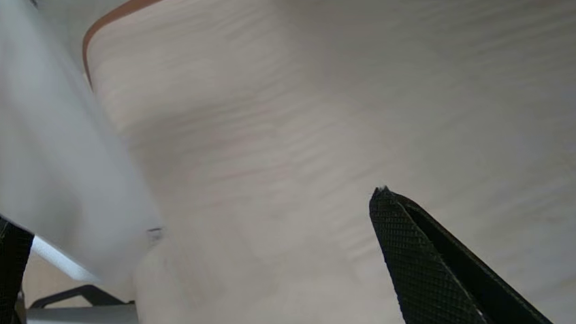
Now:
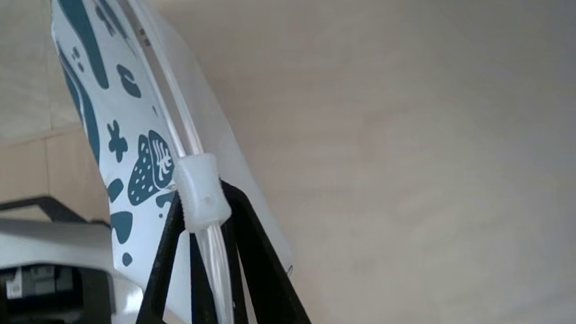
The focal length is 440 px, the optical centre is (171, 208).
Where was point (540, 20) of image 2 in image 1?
[389, 42]
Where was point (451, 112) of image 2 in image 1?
[331, 108]
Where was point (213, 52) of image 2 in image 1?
[165, 103]
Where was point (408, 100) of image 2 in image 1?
[300, 107]
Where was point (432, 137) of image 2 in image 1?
[318, 126]
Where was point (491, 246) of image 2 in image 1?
[363, 185]
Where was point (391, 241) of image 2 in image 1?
[290, 194]
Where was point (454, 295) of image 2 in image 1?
[337, 220]
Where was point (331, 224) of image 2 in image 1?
[247, 191]
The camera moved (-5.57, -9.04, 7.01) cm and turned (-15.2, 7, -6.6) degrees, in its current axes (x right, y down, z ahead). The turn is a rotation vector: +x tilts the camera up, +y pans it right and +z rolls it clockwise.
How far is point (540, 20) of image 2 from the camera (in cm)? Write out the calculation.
In image 1: (389, 42)
Lens distortion: small
With the camera's turn undone = (389, 42) rotated by (15.2, -7, 6.6) degrees = (376, -67)
Parallax in x = 376 - 540 = -164 px
Pixels from centre = 376 - 171 = 205 px
Depth = (focal length × move right - pixels from centre × move ahead) / parallax = (440 × (-5.57) - 205 × 7.01) / (-164) = (-2450.8 - 1437.05) / (-164) = -3887.85 / (-164) = 23.7 cm
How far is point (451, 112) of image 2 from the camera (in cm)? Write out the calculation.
In image 1: (331, 108)
Lens distortion: small
With the camera's turn undone = (331, 108) rotated by (15.2, -7, 6.6) degrees = (302, -1)
Parallax in x = 302 - 451 = -149 px
Pixels from centre = 302 - 171 = 131 px
Depth = (focal length × move right - pixels from centre × move ahead) / parallax = (440 × (-5.57) - 131 × 7.01) / (-149) = (-2450.8 - 918.31) / (-149) = -3369.11 / (-149) = 22.6 cm
